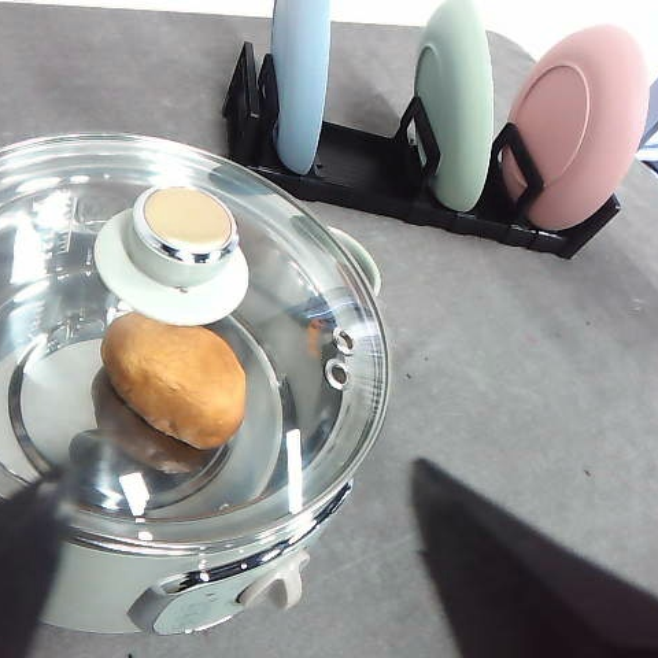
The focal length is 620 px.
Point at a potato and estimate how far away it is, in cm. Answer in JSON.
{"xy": [176, 380], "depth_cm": 33.5}
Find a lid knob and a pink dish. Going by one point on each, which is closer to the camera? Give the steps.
Lid knob: pixel (185, 233), depth ~ 25.9 cm
Pink dish: pixel (576, 126), depth ~ 59.1 cm
Comparison: 25.9 < 59.1
Closer to the camera: lid knob
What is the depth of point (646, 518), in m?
0.51
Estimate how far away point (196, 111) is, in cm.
66.5
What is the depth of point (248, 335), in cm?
42.3
